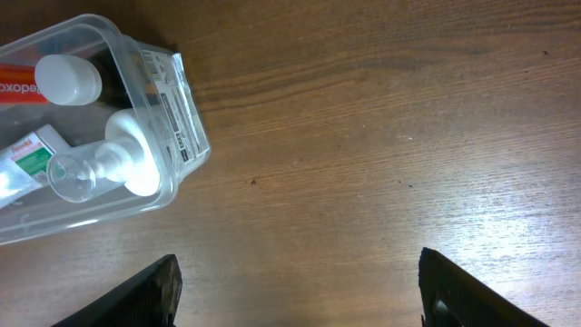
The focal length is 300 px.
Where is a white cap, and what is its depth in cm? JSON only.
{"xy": [67, 77], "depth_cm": 17.6}
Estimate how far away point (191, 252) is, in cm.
33.8
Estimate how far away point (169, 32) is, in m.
0.275
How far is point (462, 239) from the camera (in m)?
0.284
